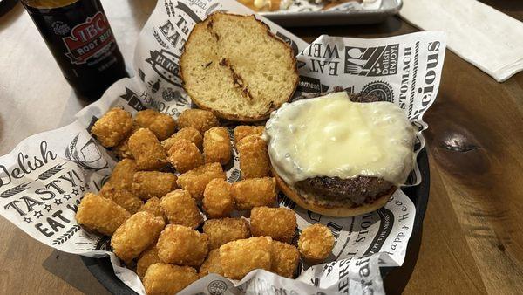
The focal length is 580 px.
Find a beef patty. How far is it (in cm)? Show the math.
Position in the image: (349, 185)
Edges: (345, 200), (350, 93)
Apparent span = √((350 − 345)² + (200 − 93)²) = 107 px
True span ≈ 7.4 cm
Distance from the camera = focal length × true span ÷ apparent span = 580 × 7.4 ÷ 107 = 40.1 cm
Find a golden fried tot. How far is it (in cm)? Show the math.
Position in the image: (136, 235)
Edges: (114, 253), (160, 217)
Apparent span = √((160 − 114)² + (253 − 217)²) = 58 px
True span ≈ 4.0 cm
Distance from the camera = focal length × true span ÷ apparent span = 580 × 4.0 ÷ 58 = 40.0 cm
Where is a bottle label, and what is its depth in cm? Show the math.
Position in the image: (89, 39)
Edges: (69, 58), (107, 21)
Apparent span = √((107 − 69)² + (58 − 21)²) = 53 px
True span ≈ 4.3 cm
Distance from the camera = focal length × true span ÷ apparent span = 580 × 4.3 ÷ 53 = 47.1 cm
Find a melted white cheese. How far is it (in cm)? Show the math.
Position in the image: (340, 140)
Edges: (265, 136), (413, 143)
Apparent span = √((413 − 265)² + (143 − 136)²) = 148 px
True span ≈ 10.8 cm
Distance from the camera = focal length × true span ÷ apparent span = 580 × 10.8 ÷ 148 = 42.3 cm
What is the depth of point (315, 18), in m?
0.568
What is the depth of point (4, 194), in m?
0.403
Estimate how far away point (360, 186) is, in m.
0.406
